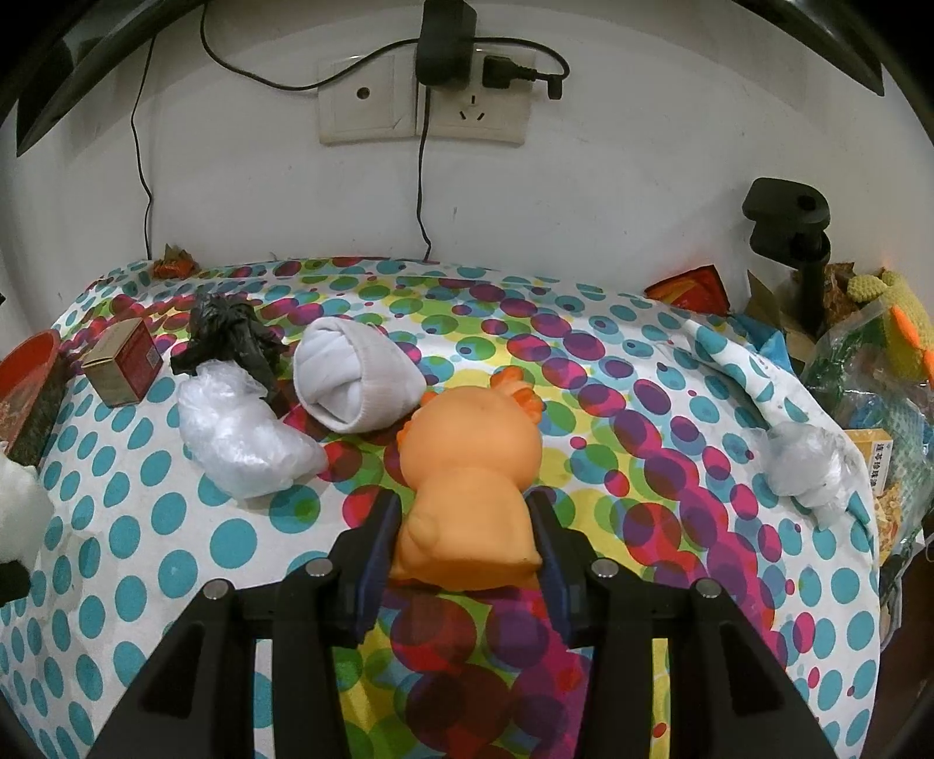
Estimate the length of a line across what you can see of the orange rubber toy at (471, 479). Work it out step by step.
Real size ≈ 4.6 cm
Opposite edges: (402, 478), (534, 481)
Size in pixels = √((534 − 402)² + (481 − 478)²) = 132 px
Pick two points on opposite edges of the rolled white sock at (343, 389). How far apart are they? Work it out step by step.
Real size ≈ 5.0 cm
Opposite edges: (321, 423), (383, 334)
Size in pixels = √((383 − 321)² + (423 − 334)²) = 108 px
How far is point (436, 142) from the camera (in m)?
0.228
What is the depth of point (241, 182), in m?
0.255
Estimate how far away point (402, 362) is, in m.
0.165
